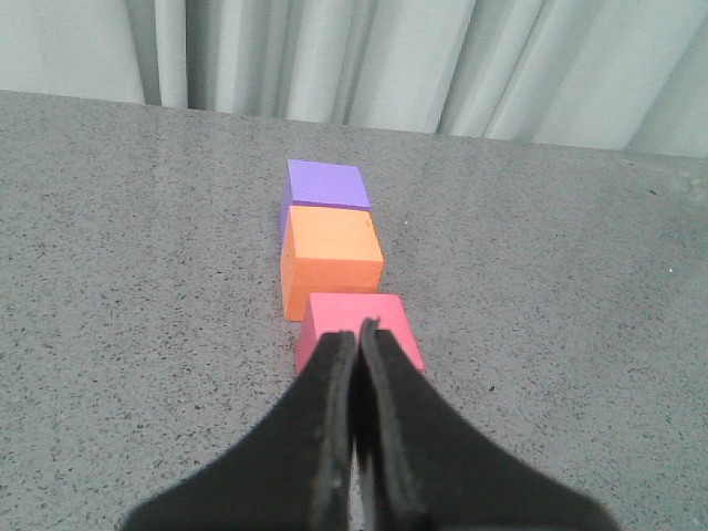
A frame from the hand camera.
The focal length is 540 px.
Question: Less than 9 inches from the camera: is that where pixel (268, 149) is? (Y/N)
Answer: N.

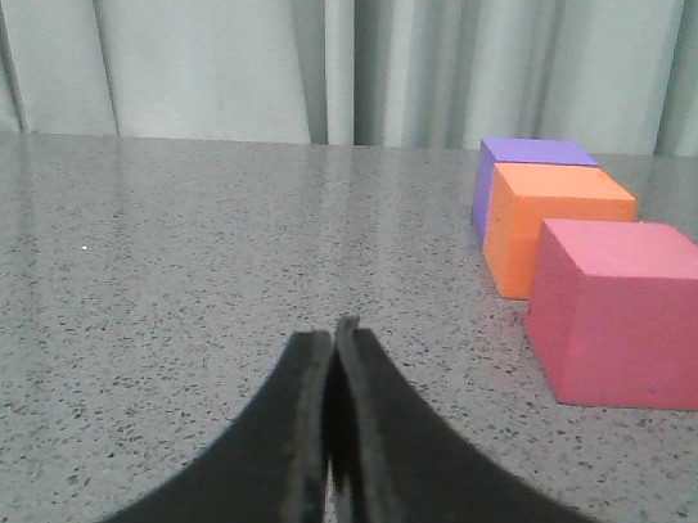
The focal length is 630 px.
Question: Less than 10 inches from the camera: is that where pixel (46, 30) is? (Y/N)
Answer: N.

